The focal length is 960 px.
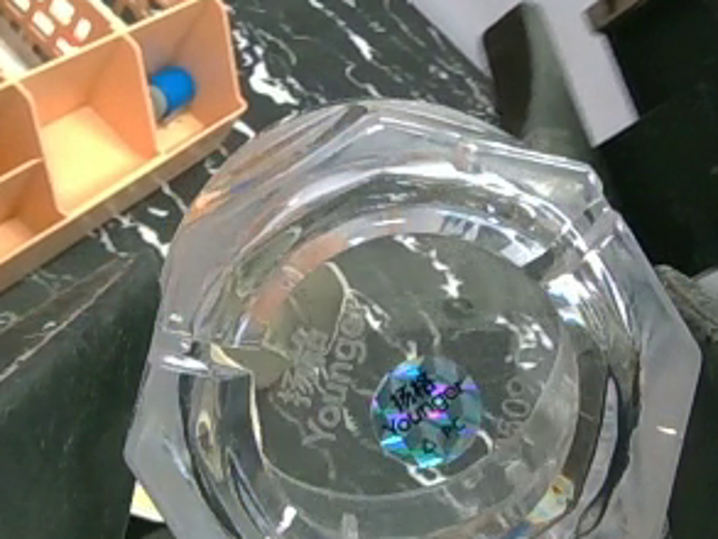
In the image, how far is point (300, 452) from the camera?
0.409 feet

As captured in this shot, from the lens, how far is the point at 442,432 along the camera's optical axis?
0.404ft

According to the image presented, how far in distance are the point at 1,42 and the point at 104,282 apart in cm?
49.1

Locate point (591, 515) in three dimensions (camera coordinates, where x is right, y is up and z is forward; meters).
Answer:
(0.029, -0.031, 0.123)

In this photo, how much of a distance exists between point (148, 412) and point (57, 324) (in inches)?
0.69

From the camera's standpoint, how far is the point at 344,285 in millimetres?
117

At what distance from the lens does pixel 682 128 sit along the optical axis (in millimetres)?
265

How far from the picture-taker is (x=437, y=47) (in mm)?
862

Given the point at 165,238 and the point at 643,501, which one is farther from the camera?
the point at 165,238

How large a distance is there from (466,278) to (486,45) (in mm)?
201

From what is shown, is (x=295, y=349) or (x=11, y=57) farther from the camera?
(x=11, y=57)

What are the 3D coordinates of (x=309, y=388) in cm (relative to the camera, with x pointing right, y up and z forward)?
(-0.6, -1.4, 12.2)

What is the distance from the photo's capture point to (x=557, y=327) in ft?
0.402

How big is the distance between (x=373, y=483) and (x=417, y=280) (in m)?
0.027

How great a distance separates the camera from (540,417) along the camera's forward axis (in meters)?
0.123

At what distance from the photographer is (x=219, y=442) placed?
0.125m

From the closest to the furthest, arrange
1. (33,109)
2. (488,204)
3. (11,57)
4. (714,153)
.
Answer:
(488,204), (714,153), (33,109), (11,57)

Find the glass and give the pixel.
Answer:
(415, 388)
